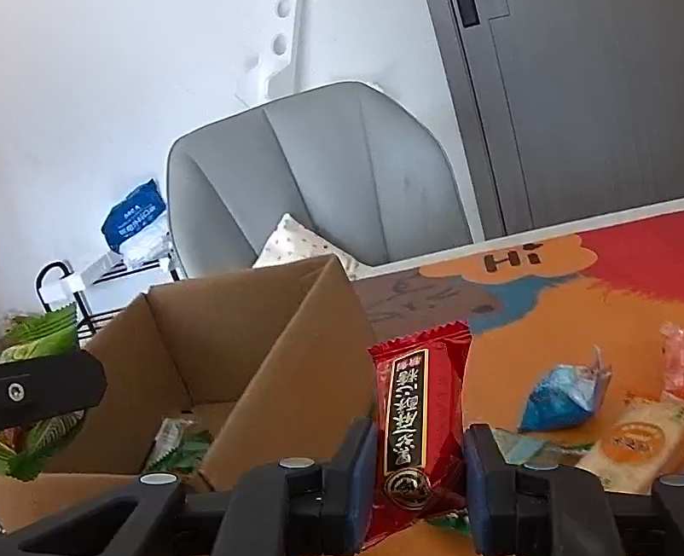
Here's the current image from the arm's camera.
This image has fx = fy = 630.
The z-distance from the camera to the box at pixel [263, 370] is 26.5 cm.
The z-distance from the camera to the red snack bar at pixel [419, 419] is 12.9 cm.
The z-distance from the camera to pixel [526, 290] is 47.2 cm.
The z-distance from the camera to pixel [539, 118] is 178.8 cm.
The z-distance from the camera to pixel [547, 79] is 173.7 cm.
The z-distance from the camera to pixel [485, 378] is 38.1 cm.
